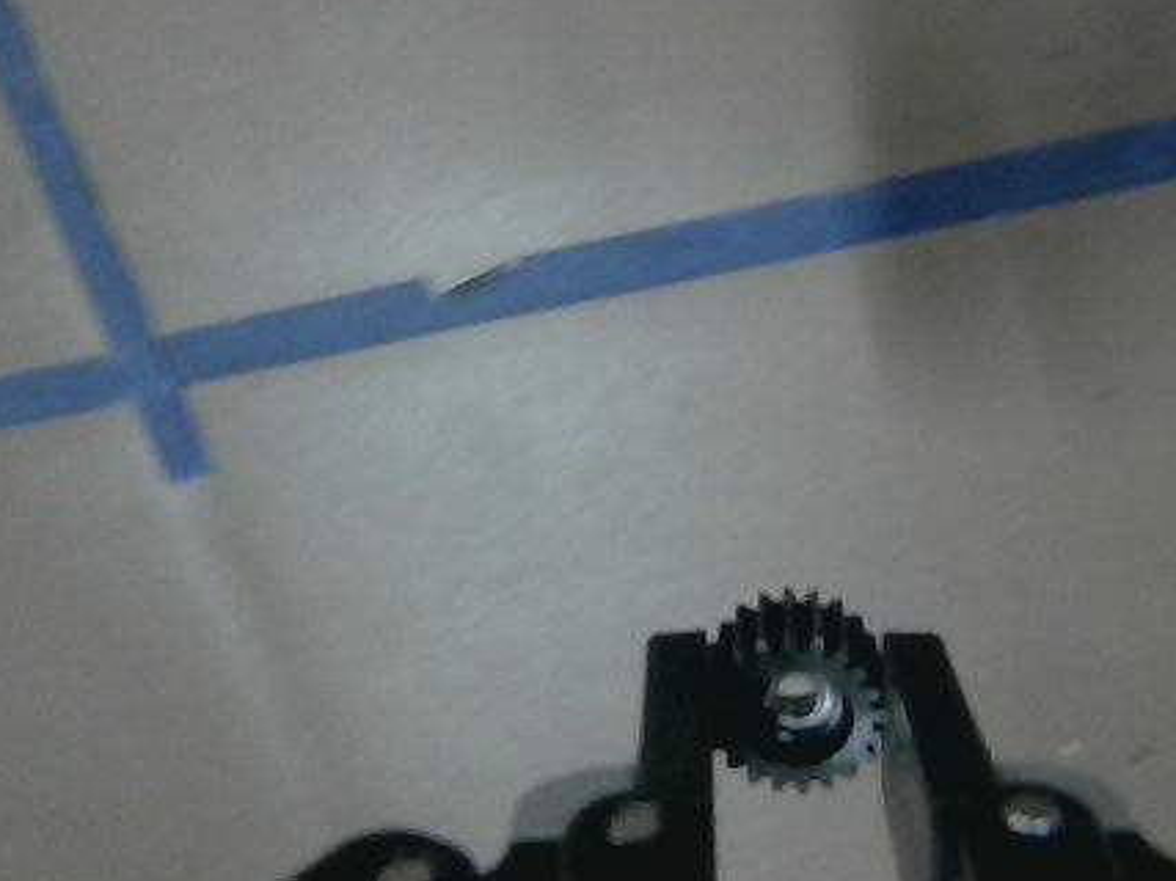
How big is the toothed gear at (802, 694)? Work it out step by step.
Physical size: about 2.0 cm
Endpoints: (795, 595), (809, 782)
Apparent size = sqrt((809 - 795)^2 + (782 - 595)^2) = 188 px
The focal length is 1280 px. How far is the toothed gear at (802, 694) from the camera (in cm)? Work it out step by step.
Depth = focal length * physical size / apparent size = 1280 * 2.0 / 188 = 13.6 cm
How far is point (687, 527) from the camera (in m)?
0.22
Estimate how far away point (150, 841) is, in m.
0.26
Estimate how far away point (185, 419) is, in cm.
22.5
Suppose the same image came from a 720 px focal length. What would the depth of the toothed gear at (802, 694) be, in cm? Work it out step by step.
Depth = focal length * physical size / apparent size = 720 * 2.0 / 188 = 7.7 cm
